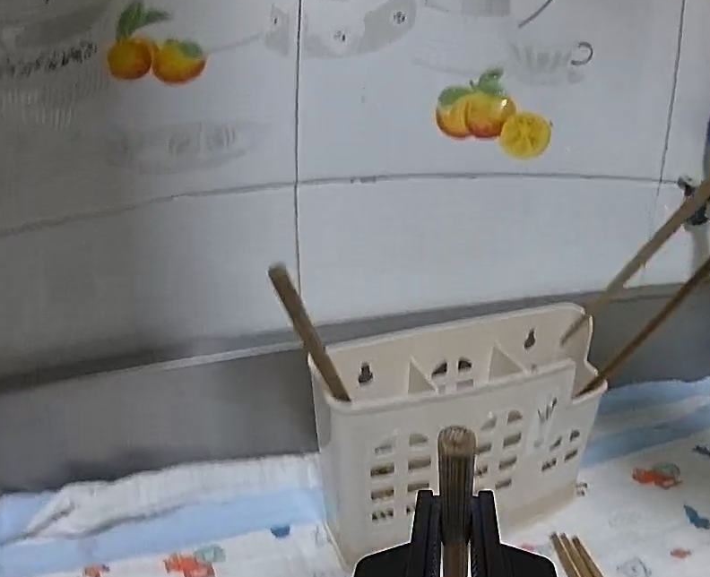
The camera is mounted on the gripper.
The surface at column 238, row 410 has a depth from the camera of 0.397 meters.
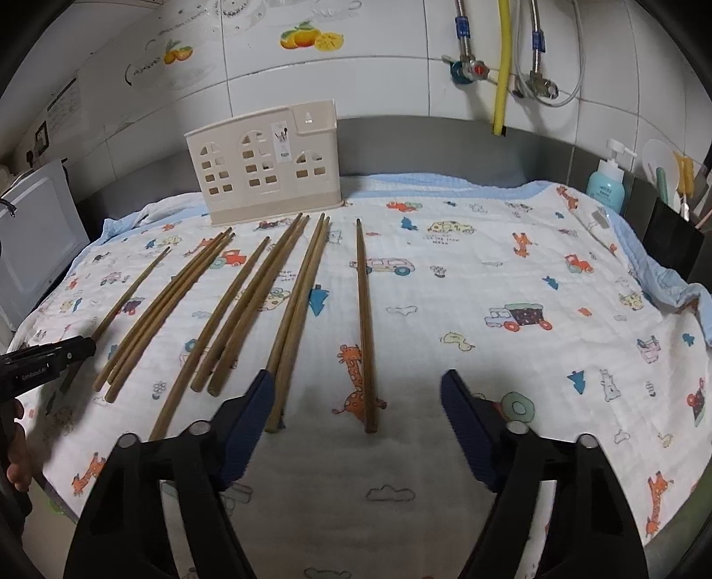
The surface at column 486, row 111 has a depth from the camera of 0.346 meters.
